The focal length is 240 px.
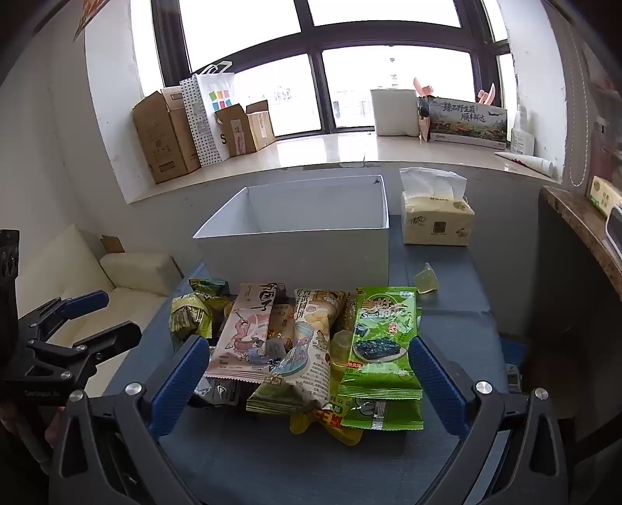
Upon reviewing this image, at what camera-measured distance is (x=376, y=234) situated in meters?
0.27

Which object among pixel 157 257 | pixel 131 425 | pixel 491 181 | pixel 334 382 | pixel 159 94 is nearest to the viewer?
pixel 131 425

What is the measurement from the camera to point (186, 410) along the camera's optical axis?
241 mm

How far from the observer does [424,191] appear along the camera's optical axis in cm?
39.4

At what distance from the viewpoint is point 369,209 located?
452 millimetres

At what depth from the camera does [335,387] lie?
23.2 centimetres

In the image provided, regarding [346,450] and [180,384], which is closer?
[180,384]

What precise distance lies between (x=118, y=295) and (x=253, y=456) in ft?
3.88

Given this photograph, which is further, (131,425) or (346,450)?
(346,450)

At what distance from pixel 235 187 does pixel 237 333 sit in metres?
0.46

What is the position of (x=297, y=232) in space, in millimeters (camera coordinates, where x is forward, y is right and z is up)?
(292, -11, 45)

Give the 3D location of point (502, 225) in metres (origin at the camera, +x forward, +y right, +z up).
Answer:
(0.446, 0.492, 0.110)

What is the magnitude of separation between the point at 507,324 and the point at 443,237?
0.59 metres

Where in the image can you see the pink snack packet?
(243,334)

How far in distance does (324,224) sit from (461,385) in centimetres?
45.6

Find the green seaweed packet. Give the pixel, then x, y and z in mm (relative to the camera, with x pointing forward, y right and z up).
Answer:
(383,341), at (229, 79, -75)

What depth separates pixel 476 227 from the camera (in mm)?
477

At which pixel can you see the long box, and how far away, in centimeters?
(467, 122), 53.9 centimeters

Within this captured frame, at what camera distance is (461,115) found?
533mm

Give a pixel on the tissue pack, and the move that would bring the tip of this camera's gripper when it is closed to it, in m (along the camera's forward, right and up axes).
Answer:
(437, 223), offset (0.250, 0.234, 0.118)

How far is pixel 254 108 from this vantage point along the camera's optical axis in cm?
90.8
